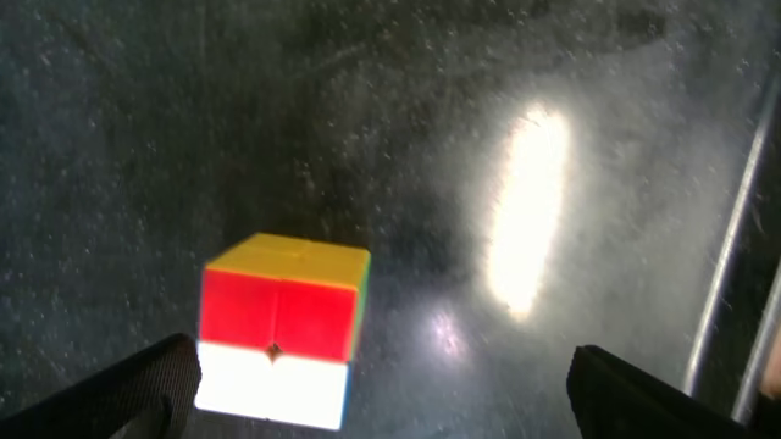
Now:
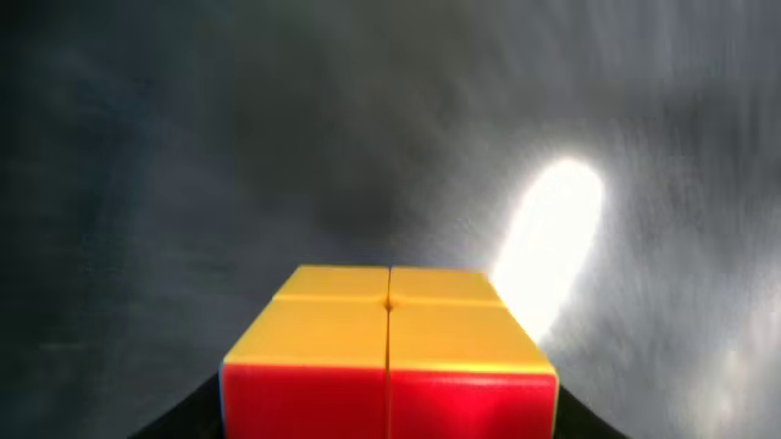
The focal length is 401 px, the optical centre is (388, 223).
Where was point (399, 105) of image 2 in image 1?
[154, 48]
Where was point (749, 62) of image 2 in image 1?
out of view
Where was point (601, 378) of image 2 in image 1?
[472, 294]
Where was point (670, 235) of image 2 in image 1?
[497, 113]
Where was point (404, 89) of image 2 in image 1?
[153, 28]
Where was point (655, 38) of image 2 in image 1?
out of view
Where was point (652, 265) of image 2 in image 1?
[488, 152]
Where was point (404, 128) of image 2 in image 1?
[169, 74]
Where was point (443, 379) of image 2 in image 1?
moved
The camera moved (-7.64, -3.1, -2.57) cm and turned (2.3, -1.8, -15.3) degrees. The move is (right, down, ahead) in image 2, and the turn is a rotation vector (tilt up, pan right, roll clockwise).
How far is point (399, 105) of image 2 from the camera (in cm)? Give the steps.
In image 1: (154, 48)
Lens distortion: small
Corrected for the turn = (154, 48) rotated by (-2.3, 1.8, 15.3) degrees = (225, 18)
Shift in x = 225 - 399 = -174 px
Pixels from centre = 225 - 388 = -163 px
Depth = (focal length * move right - pixels from centre * move ahead) / shift = (401 * (-7.64) - (-163) * (-2.57)) / (-174) = (-3063.64 - 418.91) / (-174) = -3482.55 / (-174) = 20.0 cm
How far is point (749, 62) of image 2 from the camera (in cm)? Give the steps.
In image 1: out of view, so can't triangulate
Depth by eye: about 18.1 cm
